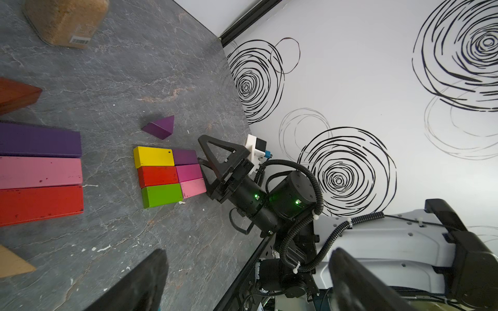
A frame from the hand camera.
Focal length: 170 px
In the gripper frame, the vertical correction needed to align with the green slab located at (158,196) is 8.6 cm down.
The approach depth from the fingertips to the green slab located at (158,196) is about 15.5 cm.
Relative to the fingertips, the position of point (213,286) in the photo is lower.
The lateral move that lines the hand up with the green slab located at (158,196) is 13.9 cm to the left.
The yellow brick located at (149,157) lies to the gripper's left.
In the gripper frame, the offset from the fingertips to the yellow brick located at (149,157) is 15.7 cm to the left, 3.8 cm down and 18.8 cm forward.
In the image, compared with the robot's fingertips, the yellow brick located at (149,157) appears higher.
